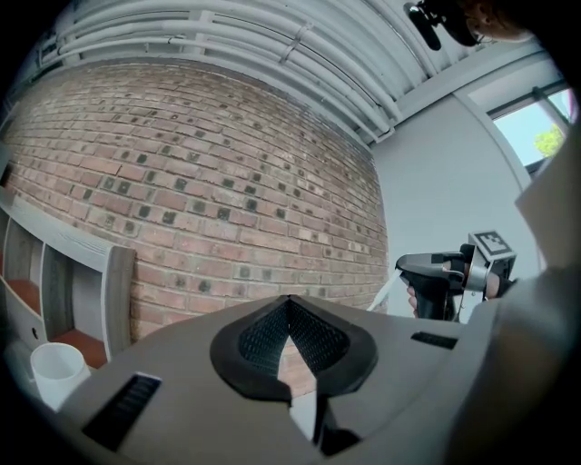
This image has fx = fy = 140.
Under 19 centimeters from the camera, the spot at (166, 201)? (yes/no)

no

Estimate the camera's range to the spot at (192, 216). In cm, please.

Its depth is about 37.8 centimeters.

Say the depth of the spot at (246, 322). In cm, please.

Looks like 6.1 centimeters.

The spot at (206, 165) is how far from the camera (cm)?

It's roughly 42.4 centimeters from the lens.

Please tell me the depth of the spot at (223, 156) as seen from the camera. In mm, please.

The spot at (223, 156) sits about 462 millimeters away.

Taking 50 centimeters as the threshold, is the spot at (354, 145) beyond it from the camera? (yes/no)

yes

